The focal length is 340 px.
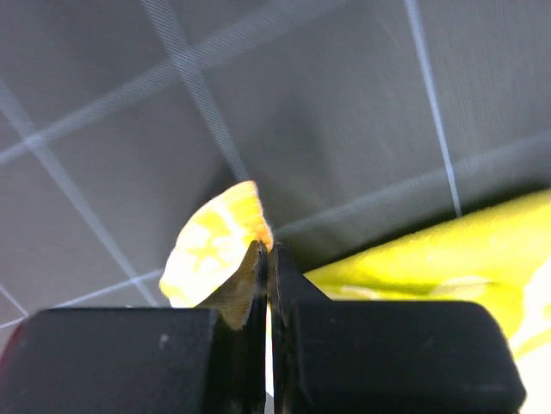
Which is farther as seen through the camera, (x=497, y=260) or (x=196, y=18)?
(x=497, y=260)

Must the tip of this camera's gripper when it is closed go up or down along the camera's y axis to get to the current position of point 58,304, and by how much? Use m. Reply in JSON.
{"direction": "down", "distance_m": 0.055}

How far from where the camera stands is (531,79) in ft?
0.533

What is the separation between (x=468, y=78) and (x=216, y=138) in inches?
5.20

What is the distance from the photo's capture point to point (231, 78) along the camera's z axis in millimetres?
172

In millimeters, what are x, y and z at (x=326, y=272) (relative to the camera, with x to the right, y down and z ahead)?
(32, 40, 213)

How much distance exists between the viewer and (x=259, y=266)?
0.112m

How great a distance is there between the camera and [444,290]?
21.2cm

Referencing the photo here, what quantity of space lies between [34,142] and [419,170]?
222 millimetres

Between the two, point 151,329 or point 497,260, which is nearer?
point 151,329

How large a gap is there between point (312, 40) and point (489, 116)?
0.322 ft

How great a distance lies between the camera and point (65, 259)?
23.4cm

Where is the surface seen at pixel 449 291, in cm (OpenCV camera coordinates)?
(10.9, 5.2, 21.1)

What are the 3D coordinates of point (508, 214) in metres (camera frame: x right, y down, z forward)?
(0.131, 0.003, 0.189)

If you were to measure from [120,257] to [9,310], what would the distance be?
0.381ft

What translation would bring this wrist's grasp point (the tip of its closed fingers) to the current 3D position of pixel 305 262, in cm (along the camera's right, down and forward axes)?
(2.2, 1.7, 7.1)

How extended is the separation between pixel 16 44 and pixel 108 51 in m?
0.049

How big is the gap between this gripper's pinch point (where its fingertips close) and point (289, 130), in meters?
0.069

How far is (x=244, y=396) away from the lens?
62mm

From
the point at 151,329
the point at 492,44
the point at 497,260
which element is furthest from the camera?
the point at 497,260

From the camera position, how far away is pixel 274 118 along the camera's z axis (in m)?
0.180

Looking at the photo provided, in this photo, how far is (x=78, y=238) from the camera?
22.5 centimetres

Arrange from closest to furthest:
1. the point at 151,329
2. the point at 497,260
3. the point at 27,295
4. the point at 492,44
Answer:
the point at 151,329 < the point at 492,44 < the point at 497,260 < the point at 27,295

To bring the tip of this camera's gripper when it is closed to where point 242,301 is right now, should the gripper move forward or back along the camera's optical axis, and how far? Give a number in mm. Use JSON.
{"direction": "back", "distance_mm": 66}

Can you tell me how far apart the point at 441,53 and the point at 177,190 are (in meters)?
0.158

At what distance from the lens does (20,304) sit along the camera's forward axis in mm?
257
